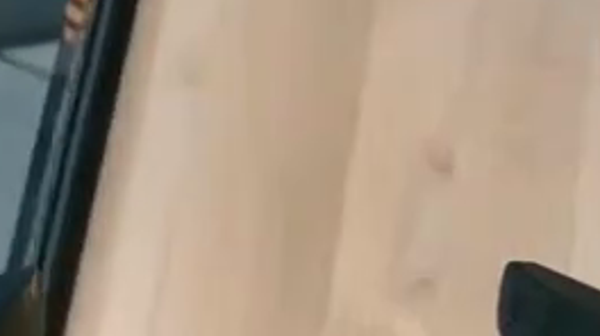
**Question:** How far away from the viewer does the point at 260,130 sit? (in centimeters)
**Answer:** Estimated at 35.6 cm.

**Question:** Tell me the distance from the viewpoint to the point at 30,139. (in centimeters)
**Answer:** 177.3 cm, roughly.

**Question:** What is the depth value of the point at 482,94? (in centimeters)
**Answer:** I'd say 30.4 cm.

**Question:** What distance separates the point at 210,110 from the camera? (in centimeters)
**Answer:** 37.6 cm or so.

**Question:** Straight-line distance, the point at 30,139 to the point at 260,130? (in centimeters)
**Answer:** Just about 156.1 cm.

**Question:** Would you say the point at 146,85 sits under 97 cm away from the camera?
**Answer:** yep

